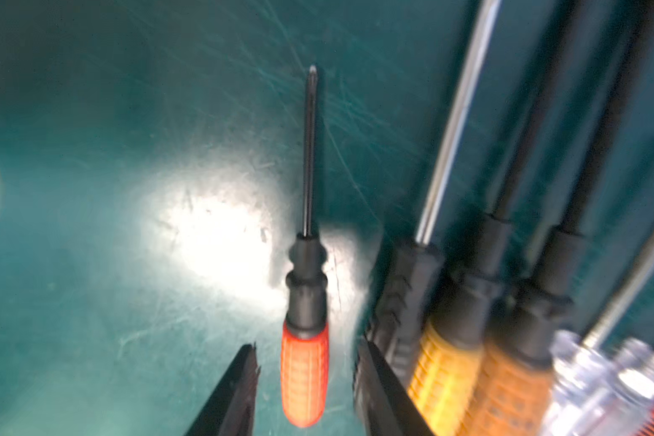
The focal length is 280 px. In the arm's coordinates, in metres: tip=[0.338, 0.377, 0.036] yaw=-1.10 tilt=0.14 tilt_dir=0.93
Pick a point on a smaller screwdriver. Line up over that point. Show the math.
Smaller screwdriver: at (304, 349)
Where the gripper would land: (316, 365)
Gap right in the picture ≈ -0.004 m
Gap up in the picture ≈ 0.005 m
Picture right, in the arm's axes = (cos(yaw), sin(yaw)) = (cos(-1.10), sin(-1.10)) = (0.454, -0.891)
Picture up, in the arm's axes = (-sin(yaw), cos(yaw)) = (0.891, 0.454)
Move = gap right * picture right + gap up * picture up = -0.004 * (0.454, -0.891) + 0.005 * (0.891, 0.454) = (0.003, 0.006) m
Goal = tip + move = (0.338, 0.377) + (0.003, 0.006) = (0.341, 0.383) m
Length of the move = sqrt(0.003^2 + 0.006^2) = 0.007 m
Lined up to begin with (within 0.02 m)? 0.007 < 0.02, so yes
